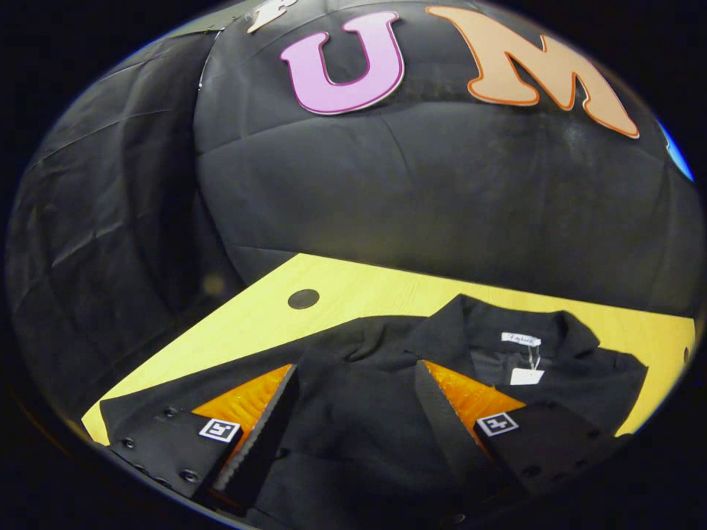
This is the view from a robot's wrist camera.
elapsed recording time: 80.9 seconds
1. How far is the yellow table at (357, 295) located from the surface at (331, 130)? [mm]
Just about 359 mm.
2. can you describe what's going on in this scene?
a black collared garment with a white tag is laid out on a yellowish table, with two black and orange gripper fingers reaching over it. behind the table hangs a dark sheet with big colorful letters near the top, and the whole view is rounded by a wide-angle lens.
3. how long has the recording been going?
80.9 seconds
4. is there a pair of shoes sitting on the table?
no, there aren't any shoes on the table.
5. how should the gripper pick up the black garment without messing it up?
pinch a fold of the fabric gently and lift slowly, keeping clear of the tag so it doesn't get pulled.
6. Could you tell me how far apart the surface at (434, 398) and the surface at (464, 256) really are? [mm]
About 376 mm.
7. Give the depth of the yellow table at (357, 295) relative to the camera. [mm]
About 379 mm from the camera.
